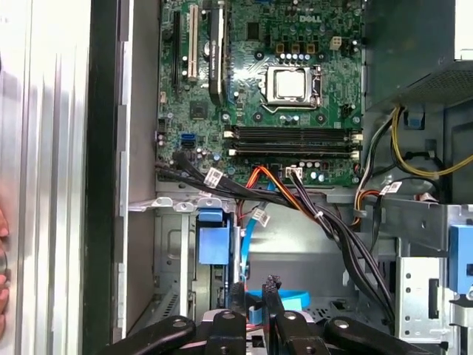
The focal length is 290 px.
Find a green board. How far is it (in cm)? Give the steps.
Location: (263, 27)
Edges: (160, 92), (361, 92)
Size in the image = 361 - 160 = 201 px
Actual size ≈ 24.2 cm
Distance = focal length · actual size / size in the image = 290 · 24.2 / 201 = 34.9 cm
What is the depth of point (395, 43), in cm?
29.3
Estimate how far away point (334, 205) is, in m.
0.363
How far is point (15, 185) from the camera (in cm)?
36.8
